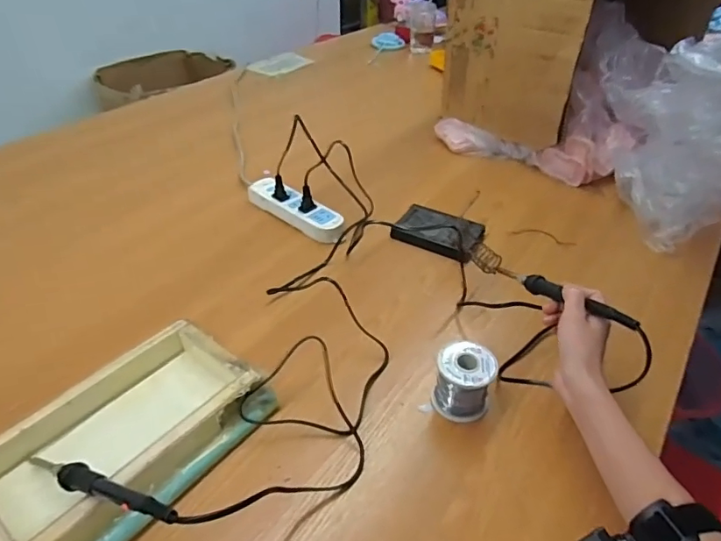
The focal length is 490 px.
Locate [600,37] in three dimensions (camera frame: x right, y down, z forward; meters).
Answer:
(0.427, -0.414, 0.865)

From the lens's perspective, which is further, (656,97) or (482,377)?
(656,97)

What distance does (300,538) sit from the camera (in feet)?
1.43

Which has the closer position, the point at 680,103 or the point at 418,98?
the point at 680,103

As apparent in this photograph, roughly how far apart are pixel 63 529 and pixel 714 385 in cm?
121.7

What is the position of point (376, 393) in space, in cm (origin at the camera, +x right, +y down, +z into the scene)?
(1.8, 13.8, 55.2)

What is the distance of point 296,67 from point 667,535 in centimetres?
136.0

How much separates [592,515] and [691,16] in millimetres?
1670

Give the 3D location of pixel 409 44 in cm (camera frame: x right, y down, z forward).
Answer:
(15.3, -70.3, 153.1)

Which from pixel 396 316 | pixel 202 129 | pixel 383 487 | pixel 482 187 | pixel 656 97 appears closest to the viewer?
pixel 383 487

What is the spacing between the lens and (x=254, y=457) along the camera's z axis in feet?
1.61

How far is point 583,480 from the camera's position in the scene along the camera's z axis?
0.47 m

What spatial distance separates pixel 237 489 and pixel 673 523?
1.192 ft

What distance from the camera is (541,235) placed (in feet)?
2.59

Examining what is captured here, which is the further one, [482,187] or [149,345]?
[482,187]

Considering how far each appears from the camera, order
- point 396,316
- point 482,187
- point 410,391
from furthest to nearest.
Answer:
point 482,187 > point 396,316 > point 410,391

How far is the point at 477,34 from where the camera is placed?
3.156 ft

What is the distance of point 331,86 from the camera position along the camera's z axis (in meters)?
1.35

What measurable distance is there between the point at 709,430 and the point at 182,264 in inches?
47.34

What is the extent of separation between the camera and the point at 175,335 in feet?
1.88

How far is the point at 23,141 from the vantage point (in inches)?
38.87

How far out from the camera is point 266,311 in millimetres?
633

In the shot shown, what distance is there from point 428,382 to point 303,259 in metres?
0.28
